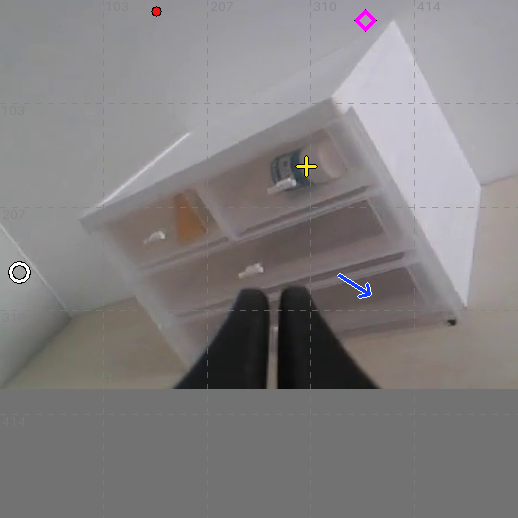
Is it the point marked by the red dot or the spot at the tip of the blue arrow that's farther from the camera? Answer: The point marked by the red dot.
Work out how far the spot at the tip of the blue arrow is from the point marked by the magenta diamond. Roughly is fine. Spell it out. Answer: Thirty-three centimetres.
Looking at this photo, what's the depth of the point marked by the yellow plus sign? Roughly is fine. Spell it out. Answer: Forty-nine centimetres.
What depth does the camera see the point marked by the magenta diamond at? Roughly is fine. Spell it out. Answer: Sixty-five centimetres.
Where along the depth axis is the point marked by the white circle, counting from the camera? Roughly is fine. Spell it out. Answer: One hundred sixteen centimetres.
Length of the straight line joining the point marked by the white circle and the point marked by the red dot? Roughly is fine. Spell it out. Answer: Sixty-eight centimetres.
